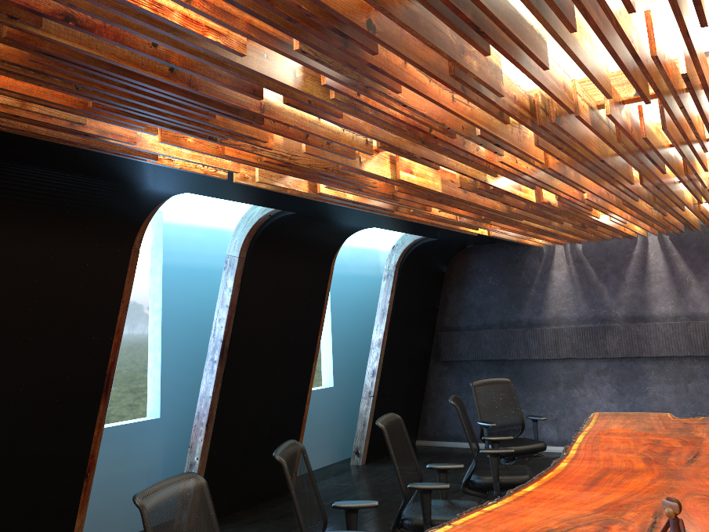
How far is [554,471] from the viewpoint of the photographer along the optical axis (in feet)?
16.8

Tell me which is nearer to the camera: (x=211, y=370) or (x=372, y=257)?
(x=211, y=370)

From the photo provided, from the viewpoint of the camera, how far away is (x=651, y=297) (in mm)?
9589

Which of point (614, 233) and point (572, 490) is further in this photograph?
point (614, 233)

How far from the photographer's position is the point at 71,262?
17.9 feet

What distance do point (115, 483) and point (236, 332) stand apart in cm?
183

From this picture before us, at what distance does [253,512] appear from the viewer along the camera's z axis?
25.6 ft

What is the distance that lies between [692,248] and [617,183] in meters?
4.46

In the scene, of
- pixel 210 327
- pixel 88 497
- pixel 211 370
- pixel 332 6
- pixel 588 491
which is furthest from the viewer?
pixel 210 327

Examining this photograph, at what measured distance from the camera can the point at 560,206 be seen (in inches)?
260

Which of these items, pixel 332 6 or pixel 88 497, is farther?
pixel 88 497

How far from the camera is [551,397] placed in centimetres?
1029

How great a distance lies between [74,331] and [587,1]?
4.75 meters

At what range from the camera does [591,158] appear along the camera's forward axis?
455cm

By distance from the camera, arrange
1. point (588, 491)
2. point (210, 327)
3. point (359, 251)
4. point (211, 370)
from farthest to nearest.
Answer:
point (359, 251) > point (210, 327) > point (211, 370) > point (588, 491)

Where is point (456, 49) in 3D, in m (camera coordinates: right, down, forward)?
(0.41, -0.86, 2.66)

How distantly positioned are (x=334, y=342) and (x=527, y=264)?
3.17m

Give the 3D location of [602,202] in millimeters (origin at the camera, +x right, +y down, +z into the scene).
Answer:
(2431, -617, 6656)

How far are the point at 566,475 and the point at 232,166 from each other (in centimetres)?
313

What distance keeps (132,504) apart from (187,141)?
4.83 m

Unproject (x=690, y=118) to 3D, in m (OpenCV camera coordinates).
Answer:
(1.84, -0.80, 3.65)

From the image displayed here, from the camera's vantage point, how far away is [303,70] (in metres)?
2.95

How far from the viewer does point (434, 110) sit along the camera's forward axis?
136 inches
